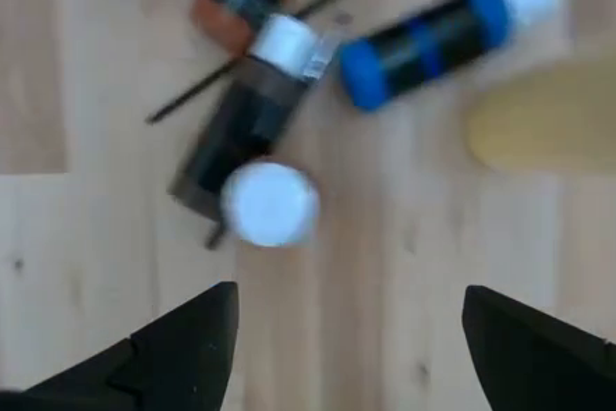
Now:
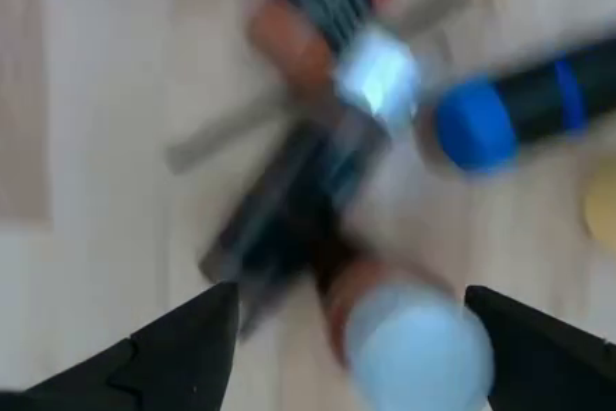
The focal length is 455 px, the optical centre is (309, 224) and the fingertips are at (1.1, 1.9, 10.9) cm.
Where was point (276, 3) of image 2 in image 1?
out of view
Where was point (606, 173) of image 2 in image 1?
[480, 107]
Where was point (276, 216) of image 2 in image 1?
[221, 149]
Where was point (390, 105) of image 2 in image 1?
[293, 59]
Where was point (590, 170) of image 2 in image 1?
[466, 106]
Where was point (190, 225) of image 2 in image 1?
[164, 164]
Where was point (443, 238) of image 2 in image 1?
[358, 167]
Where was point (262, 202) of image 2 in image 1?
[210, 139]
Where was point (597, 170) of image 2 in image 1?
[473, 106]
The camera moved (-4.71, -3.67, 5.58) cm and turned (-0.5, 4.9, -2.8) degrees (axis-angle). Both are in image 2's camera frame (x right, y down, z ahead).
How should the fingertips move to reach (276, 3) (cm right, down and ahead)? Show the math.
Match in image 1: out of view, so can't triangulate
Depth by eye ~ 13.7 cm
Right of the camera = (x - centre x) * depth / focal length = (276 - 309) * 13.7 / 455 = -1.0 cm
Down from the camera = (y - centre y) * depth / focal length = (3 - 224) * 13.7 / 455 = -6.7 cm
Offset = (right, down, depth) - fingertips = (-1.0, -6.7, 13.7) - (1.1, 1.9, 10.9) = (-2.1, -8.6, 2.8) cm
Between the fingers? no
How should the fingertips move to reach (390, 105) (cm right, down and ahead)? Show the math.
Match in image 1: (293, 59)
Lens distortion: small
With the camera's turn undone = (293, 59) rotated by (0.5, -4.9, 2.8) degrees = (262, 52)
Shift in x = 262 - 390 = -128 px
Pixels from centre = 262 - 309 = -47 px
Depth = (focal length * move right - pixels from centre * move ahead) / shift = (455 * (-4.71) - (-47) * 5.58) / (-128) = (-2143.05 - (-262.26)) / (-128) = -1880.79 / (-128) = 14.7 cm
Right of the camera = (x - centre x) * depth / focal length = (390 - 309) * 14.7 / 455 = 2.6 cm
Down from the camera = (y - centre y) * depth / focal length = (105 - 224) * 14.7 / 455 = -3.8 cm
Offset = (right, down, depth) - fingertips = (2.6, -3.8, 14.7) - (1.1, 1.9, 10.9) = (1.5, -5.7, 3.8) cm
Between the fingers? no
